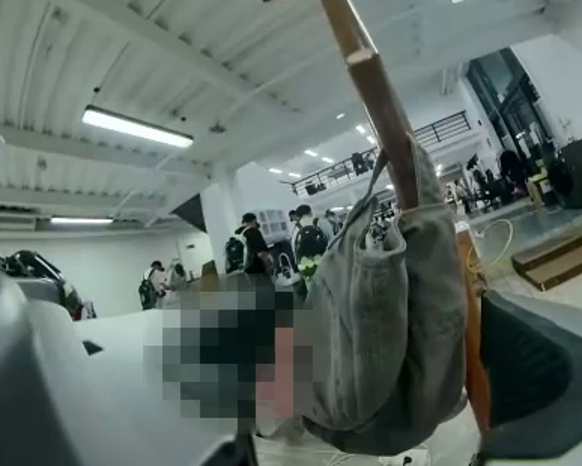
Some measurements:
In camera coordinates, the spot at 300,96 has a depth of 2.844 m.
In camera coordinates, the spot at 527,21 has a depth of 1.096 m.
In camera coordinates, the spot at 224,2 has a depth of 1.330 m.
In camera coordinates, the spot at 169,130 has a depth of 2.484 m.
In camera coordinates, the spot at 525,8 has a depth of 0.931 m.
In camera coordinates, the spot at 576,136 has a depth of 1.510 m.
